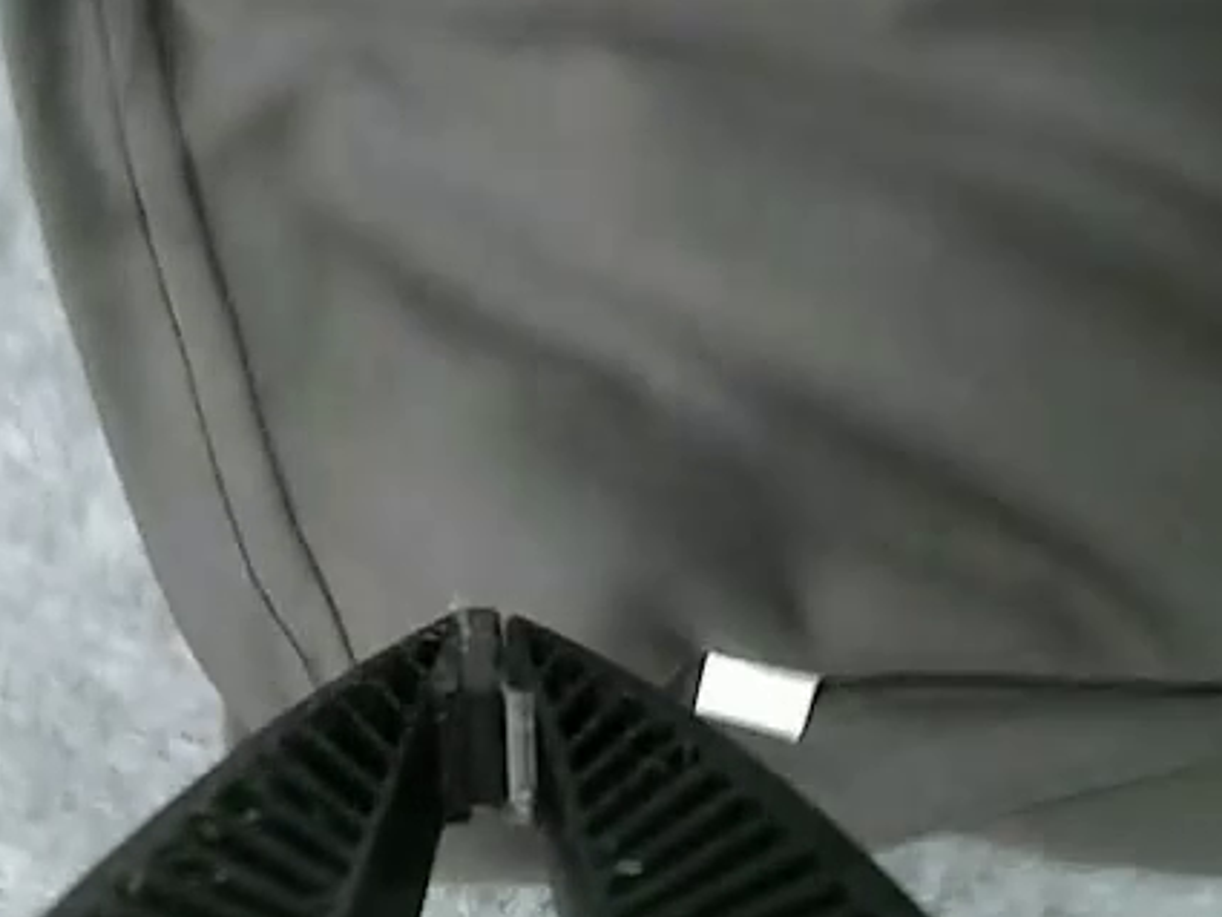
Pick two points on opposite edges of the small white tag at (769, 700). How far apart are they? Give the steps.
Real size ≈ 1.4 cm
Opposite edges: (696, 685), (811, 709)
Size in the image = √((811 − 696)² + (709 − 685)²) = 117 px
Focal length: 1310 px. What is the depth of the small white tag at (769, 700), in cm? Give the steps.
Distance from the camera = focal length × real size / size in the image = 1310 × 1.4 / 117 = 15.7 cm
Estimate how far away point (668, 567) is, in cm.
15.8
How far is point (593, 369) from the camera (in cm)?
15.6
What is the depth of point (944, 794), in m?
0.158
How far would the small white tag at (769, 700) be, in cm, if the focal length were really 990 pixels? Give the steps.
Distance from the camera = focal length × real size / size in the image = 990 × 1.4 / 117 = 11.8 cm
